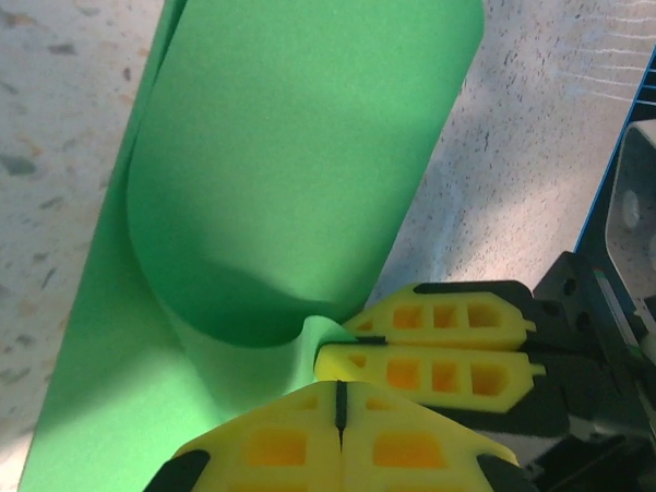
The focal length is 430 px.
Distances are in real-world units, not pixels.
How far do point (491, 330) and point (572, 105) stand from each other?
22.1 centimetres

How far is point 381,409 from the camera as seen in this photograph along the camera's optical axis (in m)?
0.08

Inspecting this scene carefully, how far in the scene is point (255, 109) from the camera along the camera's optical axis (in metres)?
0.09

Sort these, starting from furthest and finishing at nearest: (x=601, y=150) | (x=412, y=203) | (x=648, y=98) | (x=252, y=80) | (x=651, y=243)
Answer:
(x=648, y=98)
(x=601, y=150)
(x=412, y=203)
(x=651, y=243)
(x=252, y=80)

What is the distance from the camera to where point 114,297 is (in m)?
0.08

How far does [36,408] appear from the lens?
7.6 centimetres

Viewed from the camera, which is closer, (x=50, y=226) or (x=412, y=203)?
(x=50, y=226)

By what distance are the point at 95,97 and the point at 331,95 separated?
0.06 metres

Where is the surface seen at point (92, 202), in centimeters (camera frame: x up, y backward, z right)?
(0.7, -7.1, -3.9)

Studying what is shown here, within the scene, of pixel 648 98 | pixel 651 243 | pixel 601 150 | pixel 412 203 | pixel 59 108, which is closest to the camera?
pixel 59 108

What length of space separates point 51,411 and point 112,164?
0.05 m

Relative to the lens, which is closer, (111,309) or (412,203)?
(111,309)

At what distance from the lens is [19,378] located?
7.2cm

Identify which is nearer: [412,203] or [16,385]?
[16,385]

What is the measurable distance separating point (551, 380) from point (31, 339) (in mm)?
119

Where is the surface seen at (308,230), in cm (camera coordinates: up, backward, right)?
(0.4, -11.6, -0.5)

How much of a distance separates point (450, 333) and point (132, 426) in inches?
3.51

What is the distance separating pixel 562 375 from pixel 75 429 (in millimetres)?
117

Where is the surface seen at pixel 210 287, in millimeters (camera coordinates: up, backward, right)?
(-9, -97, -27)

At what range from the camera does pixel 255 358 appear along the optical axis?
0.12 metres

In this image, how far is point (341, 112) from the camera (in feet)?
0.36

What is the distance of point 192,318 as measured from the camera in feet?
0.32

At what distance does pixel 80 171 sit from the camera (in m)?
0.07
